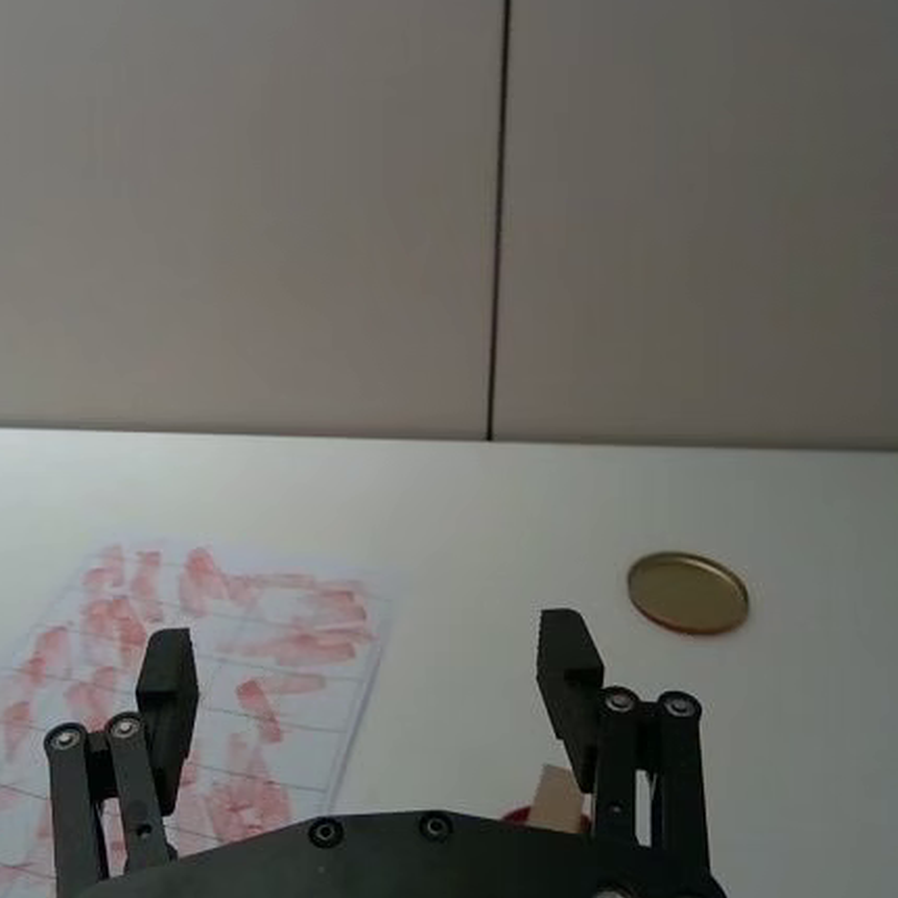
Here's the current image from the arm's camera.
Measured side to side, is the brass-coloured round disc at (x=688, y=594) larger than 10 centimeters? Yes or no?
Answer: no
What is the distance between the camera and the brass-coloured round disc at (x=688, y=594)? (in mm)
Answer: 470 millimeters
